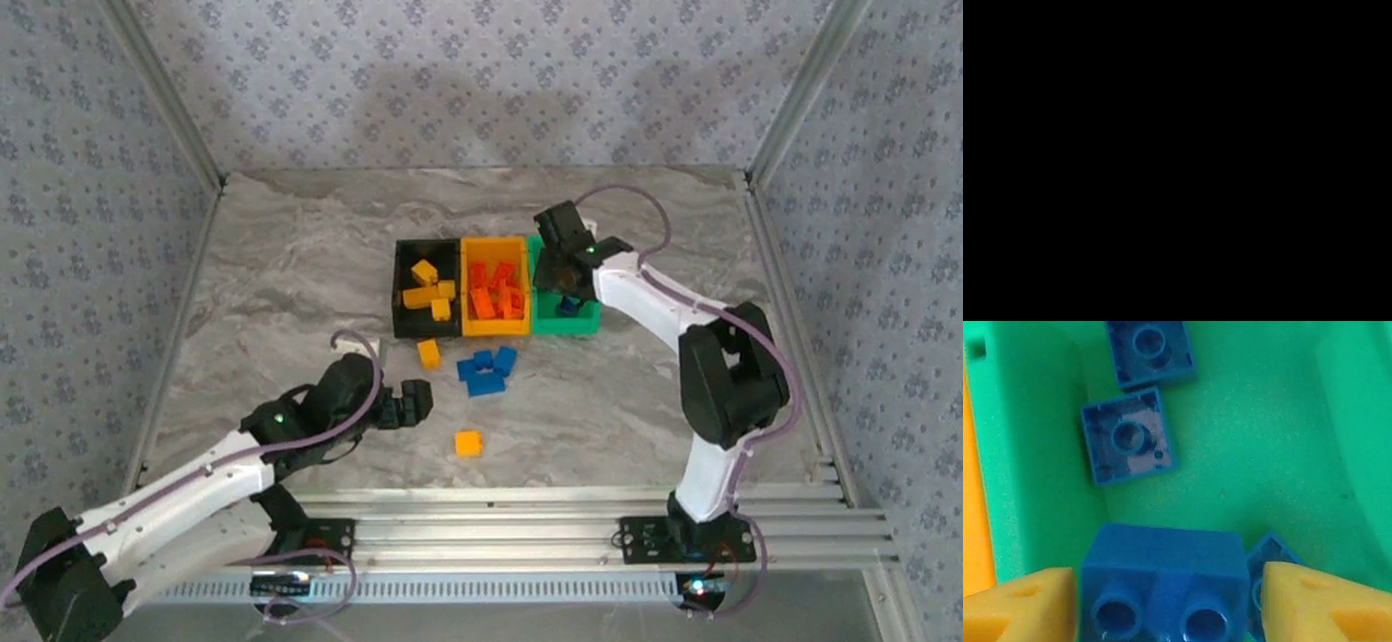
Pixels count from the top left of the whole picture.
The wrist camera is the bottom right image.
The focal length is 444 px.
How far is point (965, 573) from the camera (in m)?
0.118
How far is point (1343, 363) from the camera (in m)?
0.147
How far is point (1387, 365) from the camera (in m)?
0.111
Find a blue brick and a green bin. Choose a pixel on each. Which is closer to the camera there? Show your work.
Blue brick: at (1164, 595), depth ≈ 8.7 cm
Green bin: at (1367, 408), depth ≈ 13.2 cm
Compare the depths: 8.7 < 13.2
Closer to the camera: blue brick
